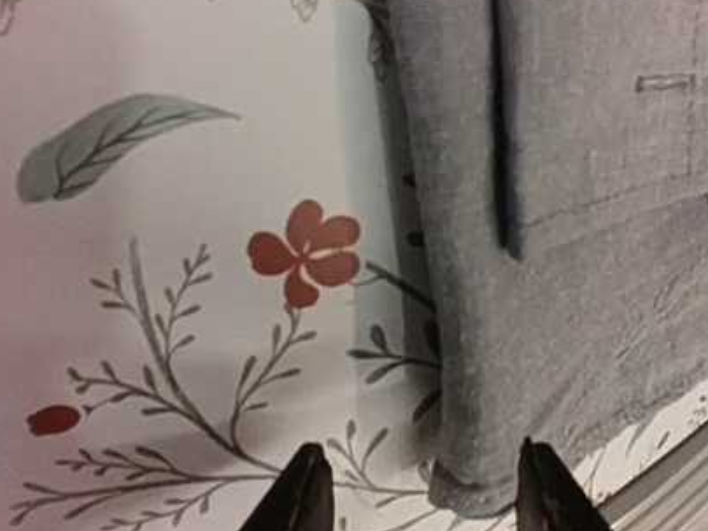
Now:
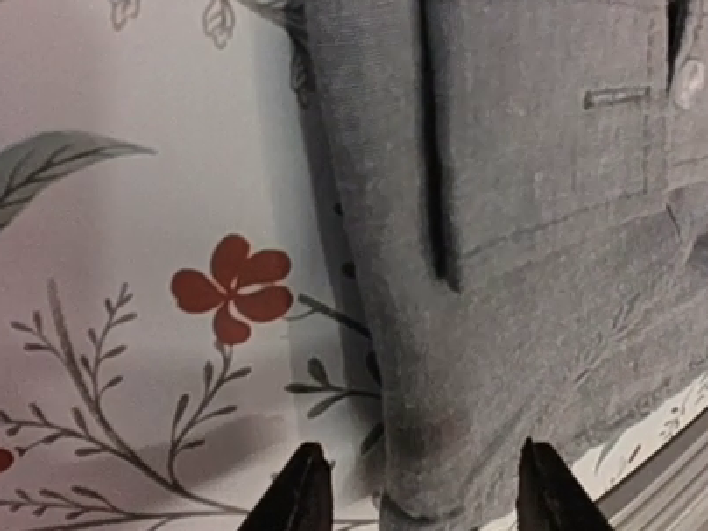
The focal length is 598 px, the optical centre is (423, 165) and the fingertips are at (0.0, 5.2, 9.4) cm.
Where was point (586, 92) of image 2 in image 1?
[638, 76]
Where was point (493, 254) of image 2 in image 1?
[552, 226]
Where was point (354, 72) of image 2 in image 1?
[434, 48]
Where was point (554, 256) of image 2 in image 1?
[603, 234]
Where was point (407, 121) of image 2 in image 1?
[479, 96]
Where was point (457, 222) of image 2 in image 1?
[521, 193]
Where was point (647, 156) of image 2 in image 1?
[691, 141]
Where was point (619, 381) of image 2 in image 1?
[657, 360]
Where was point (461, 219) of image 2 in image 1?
[525, 190]
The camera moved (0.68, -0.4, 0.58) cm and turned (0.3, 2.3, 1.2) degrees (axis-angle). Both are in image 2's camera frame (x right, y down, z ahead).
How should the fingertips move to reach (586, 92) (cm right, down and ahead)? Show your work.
In image 1: (638, 76)
Lens distortion: too large to triangulate
Estimated depth ≈ 10.3 cm
Right of the camera = (x - centre x) · depth / focal length = (586 - 423) · 10.3 / 598 = 2.8 cm
Down from the camera = (y - centre y) · depth / focal length = (92 - 165) · 10.3 / 598 = -1.3 cm
Offset = (right, down, depth) - fingertips = (2.8, -1.3, 10.3) - (0.0, 5.2, 9.4) = (2.8, -6.5, 0.9) cm
If I closed now, would that point be between the fingertips? no
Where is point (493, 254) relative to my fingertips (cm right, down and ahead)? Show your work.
In image 1: (552, 226)
Lens distortion: small
With the camera's turn undone = (552, 226) rotated by (-0.3, -2.3, -1.2) degrees = (528, 226)
Shift in x = 528 - 493 = 35 px
Pixels from centre = 528 - 423 = 105 px
Depth = (focal length · move right - pixels from centre · move ahead) / shift = (598 · 0.68 - 105 · 0.58) / 35 = (406.64 - 60.9) / 35 = 345.74 / 35 = 9.9 cm
Right of the camera = (x - centre x) · depth / focal length = (493 - 423) · 9.9 / 598 = 1.2 cm
Down from the camera = (y - centre y) · depth / focal length = (254 - 165) · 9.9 / 598 = 1.5 cm
Offset = (right, down, depth) - fingertips = (1.2, 1.5, 9.9) - (0.0, 5.2, 9.4) = (1.2, -3.7, 0.5) cm
If I closed now, would that point be between the fingertips? no
